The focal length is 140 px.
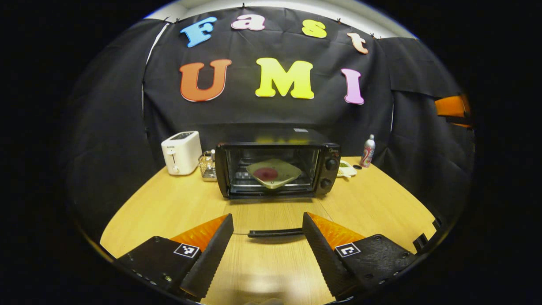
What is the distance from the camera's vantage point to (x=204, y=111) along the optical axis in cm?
66.1

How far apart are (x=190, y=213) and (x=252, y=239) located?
18.4cm

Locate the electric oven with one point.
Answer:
(277, 170)

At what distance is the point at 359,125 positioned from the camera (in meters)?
0.761

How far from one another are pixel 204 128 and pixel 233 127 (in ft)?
0.529

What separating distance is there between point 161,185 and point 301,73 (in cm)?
90.2

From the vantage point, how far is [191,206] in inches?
12.80

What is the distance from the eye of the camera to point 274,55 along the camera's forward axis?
2.045 feet

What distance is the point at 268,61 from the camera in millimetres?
630

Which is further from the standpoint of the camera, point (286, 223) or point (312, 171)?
point (312, 171)

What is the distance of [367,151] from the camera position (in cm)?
55.0

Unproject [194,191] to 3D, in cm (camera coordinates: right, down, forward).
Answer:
(-24.8, 14.2, 39.1)

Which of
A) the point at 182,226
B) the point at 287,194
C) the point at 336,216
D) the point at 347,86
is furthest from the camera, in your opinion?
the point at 347,86

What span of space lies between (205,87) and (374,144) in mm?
921

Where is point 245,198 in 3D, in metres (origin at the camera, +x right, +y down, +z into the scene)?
(-0.070, 0.143, 0.364)

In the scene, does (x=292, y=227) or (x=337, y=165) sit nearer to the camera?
(x=292, y=227)

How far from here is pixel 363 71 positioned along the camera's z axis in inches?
25.06

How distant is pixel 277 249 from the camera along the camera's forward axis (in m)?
0.224
